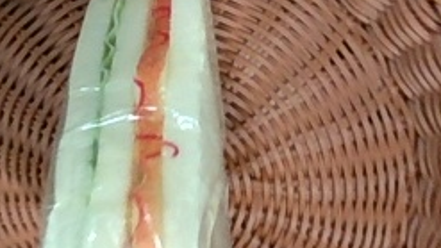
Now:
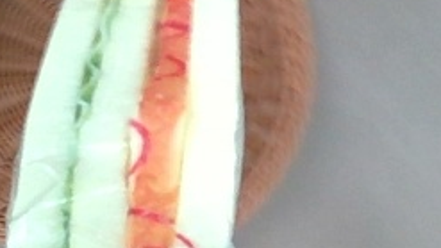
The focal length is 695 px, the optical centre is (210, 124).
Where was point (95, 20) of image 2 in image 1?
moved
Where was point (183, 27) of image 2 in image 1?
moved
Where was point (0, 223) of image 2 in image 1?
out of view
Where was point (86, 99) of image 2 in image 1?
moved
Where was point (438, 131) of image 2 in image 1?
out of view
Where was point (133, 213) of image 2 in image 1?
moved
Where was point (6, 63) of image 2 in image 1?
out of view
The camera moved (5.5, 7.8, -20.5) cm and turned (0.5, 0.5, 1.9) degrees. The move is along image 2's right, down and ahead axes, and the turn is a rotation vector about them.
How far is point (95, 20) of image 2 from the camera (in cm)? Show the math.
Same point in image 1: it moved, so can't triangulate
Depth: about 17.0 cm
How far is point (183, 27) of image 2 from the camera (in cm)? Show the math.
Same point in image 1: it moved, so can't triangulate
Depth: about 16.8 cm
